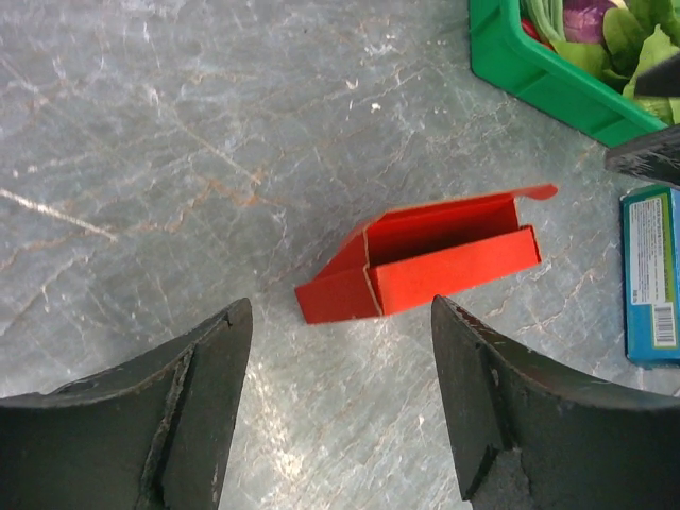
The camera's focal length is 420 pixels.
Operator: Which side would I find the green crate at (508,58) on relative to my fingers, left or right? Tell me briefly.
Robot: Looks like right.
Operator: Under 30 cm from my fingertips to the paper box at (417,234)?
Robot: yes
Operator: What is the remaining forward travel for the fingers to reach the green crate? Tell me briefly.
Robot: 28.9 cm or so.
